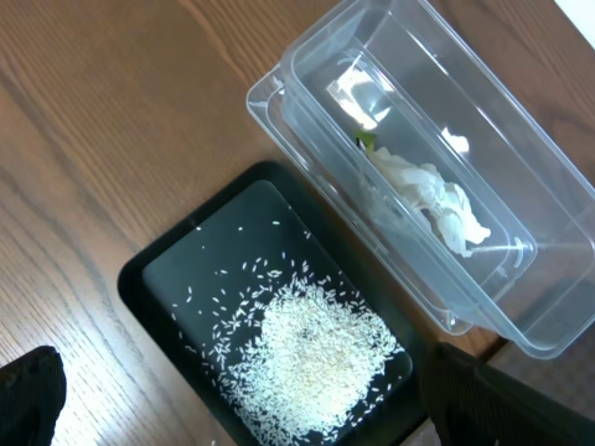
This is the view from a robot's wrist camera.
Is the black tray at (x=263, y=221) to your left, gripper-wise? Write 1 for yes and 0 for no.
0
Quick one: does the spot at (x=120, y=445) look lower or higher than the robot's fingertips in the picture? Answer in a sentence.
The spot at (x=120, y=445) is lower in the picture.
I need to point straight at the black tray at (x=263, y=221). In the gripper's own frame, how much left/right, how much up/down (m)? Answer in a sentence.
Shift 0.023 meters right and 0.102 meters down.
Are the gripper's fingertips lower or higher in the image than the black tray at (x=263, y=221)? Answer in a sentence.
The gripper's fingertips are lower in the image.
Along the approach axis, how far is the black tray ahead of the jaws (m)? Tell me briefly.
Roughly 0.290 meters ahead of the tips.
